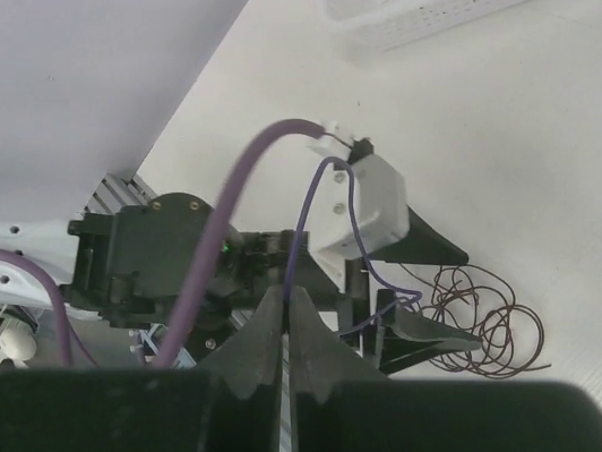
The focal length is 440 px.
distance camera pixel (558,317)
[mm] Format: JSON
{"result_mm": 399}
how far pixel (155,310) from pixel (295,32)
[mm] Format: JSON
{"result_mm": 495}
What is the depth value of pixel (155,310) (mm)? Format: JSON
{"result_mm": 281}
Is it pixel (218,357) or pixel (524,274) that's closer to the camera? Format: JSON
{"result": "pixel (218,357)"}
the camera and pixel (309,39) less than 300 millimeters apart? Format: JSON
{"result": false}
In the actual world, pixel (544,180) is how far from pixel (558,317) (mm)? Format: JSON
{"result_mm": 132}
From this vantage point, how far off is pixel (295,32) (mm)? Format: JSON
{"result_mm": 639}
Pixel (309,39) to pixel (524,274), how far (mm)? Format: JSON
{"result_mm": 419}
